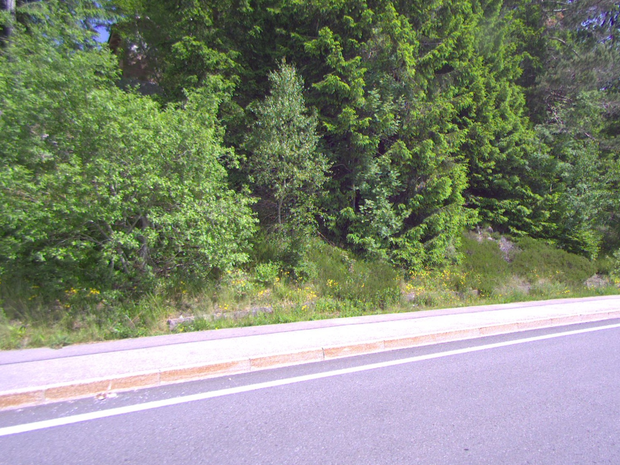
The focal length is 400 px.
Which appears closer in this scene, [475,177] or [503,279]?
[503,279]

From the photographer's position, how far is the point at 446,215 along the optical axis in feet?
43.8

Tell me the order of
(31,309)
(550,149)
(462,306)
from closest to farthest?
(31,309)
(462,306)
(550,149)

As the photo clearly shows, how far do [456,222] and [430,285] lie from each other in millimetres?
4636

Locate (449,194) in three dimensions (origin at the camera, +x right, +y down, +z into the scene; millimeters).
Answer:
(5223, -1373, 14836)

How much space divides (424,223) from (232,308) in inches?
298

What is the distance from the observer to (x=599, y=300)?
9.70 m

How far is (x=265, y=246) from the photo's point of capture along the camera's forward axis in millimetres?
10426

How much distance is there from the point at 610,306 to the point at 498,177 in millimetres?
8805

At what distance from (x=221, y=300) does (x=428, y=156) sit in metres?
9.41

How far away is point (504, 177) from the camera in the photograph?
16.5 metres

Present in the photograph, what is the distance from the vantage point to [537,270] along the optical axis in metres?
13.9

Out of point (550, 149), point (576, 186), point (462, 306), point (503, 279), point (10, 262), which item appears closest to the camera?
point (10, 262)

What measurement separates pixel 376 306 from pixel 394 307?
0.79 m

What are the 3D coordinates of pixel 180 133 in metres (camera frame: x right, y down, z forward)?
(-2.28, -1.68, 7.28)

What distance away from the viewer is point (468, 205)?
1736 centimetres

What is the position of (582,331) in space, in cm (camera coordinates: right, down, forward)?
(476, 166, 677)

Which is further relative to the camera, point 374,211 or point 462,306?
point 374,211

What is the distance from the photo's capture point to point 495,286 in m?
12.3

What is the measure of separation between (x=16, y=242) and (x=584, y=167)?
19093 mm

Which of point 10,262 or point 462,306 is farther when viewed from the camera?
point 462,306

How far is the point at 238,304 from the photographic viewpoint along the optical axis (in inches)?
325

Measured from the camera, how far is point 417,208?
14.0m
